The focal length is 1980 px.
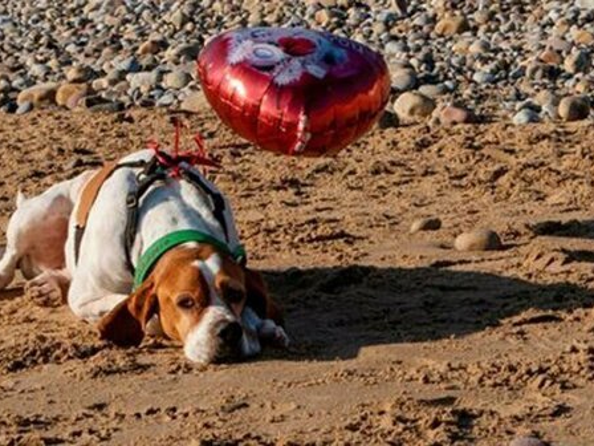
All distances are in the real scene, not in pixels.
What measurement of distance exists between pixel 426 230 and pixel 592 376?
2.60m

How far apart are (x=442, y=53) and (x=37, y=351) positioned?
6.98 meters

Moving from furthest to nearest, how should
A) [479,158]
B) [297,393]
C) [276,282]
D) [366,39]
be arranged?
[366,39]
[479,158]
[276,282]
[297,393]

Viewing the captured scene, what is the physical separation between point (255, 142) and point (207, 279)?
1.57 metres

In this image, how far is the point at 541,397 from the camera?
6958 mm

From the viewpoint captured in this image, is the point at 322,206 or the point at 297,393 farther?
the point at 322,206

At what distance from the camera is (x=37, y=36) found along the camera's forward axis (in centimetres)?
1667

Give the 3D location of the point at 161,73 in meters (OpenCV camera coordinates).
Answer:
(-0.97, -1.06, 14.17)

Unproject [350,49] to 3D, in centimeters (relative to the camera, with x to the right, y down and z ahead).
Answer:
(24, -77, 884)

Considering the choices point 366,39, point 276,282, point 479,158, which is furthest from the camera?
point 366,39

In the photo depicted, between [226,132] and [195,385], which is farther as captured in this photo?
[226,132]

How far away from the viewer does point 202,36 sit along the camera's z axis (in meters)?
15.8

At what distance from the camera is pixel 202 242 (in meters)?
7.63

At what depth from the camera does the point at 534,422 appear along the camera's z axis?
6684 millimetres

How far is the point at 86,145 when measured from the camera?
12.0 m

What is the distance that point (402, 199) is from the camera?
10404 millimetres

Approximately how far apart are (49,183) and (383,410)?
4.67 meters

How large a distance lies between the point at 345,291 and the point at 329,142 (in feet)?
2.15

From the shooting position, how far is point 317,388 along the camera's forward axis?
7.16 meters

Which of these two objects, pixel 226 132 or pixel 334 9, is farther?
pixel 334 9

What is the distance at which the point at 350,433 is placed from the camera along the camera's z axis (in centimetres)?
665

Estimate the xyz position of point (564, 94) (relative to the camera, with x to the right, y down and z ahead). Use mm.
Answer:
(1707, -818, 12673)

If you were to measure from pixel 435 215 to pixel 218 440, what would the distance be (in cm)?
363
